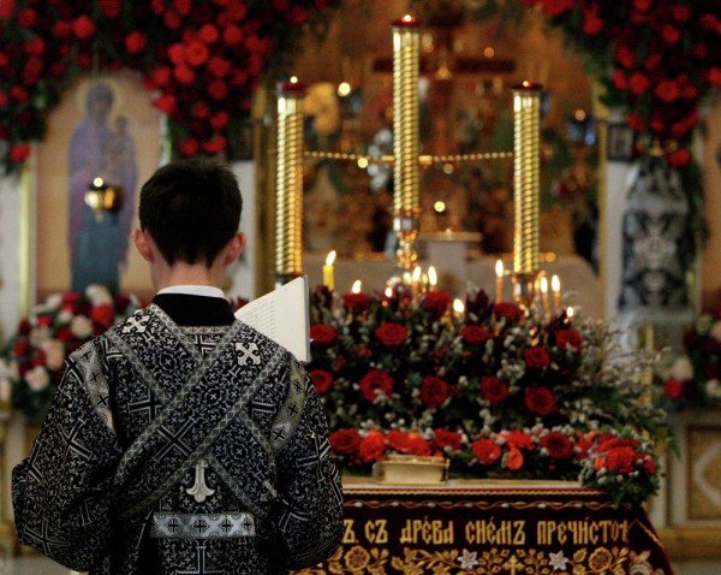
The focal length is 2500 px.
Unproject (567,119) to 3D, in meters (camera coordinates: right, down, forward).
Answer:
(1.40, -1.13, 16.88)

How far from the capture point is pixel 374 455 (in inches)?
283

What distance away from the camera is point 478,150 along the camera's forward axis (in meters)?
17.5

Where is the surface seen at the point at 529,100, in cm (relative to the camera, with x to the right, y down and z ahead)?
(57, -63, 841)

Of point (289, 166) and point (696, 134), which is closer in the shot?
point (289, 166)

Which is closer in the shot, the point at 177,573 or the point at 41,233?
the point at 177,573

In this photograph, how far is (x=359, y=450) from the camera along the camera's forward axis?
7228mm

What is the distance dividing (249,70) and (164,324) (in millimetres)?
8397

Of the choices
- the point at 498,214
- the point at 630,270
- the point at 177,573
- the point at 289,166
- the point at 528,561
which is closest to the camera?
the point at 177,573

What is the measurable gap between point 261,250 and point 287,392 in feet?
27.9

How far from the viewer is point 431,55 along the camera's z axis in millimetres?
16388

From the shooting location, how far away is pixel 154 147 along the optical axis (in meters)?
13.4

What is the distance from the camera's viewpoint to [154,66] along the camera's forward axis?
13185mm

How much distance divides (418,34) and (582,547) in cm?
252

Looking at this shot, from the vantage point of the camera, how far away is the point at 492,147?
17024 millimetres

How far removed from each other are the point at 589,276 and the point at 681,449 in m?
1.19

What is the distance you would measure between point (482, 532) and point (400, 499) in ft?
0.79

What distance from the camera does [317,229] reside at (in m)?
16.9

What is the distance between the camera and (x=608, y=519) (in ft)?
22.5

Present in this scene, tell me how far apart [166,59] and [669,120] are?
2.64m

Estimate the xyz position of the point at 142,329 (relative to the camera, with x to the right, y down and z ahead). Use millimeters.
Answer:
(-403, 77, 4627)

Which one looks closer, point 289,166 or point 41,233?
point 289,166

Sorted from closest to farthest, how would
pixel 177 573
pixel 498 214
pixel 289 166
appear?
pixel 177 573 < pixel 289 166 < pixel 498 214
